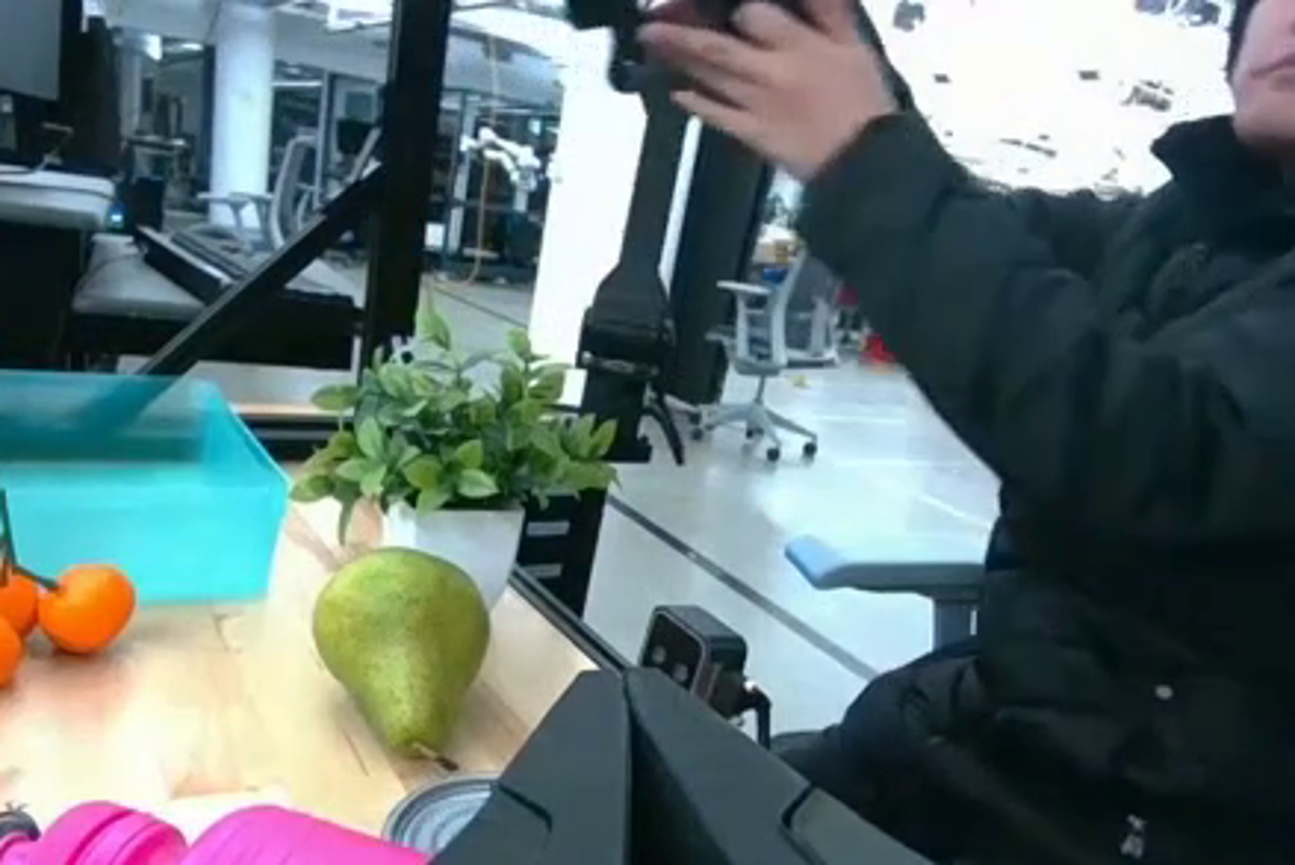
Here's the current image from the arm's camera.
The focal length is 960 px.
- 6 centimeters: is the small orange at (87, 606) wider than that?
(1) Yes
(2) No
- 2
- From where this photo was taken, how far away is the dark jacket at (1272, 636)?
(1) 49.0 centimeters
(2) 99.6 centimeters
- 1
